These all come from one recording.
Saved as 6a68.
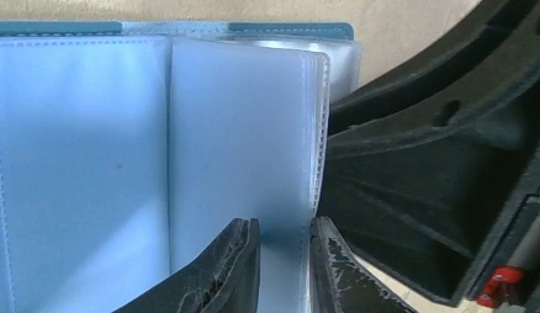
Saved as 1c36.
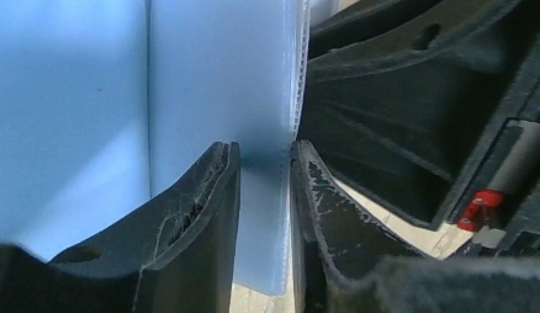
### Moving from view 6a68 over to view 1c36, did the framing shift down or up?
down

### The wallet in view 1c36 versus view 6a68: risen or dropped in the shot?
risen

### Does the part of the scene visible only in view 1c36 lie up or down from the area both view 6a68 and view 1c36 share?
down

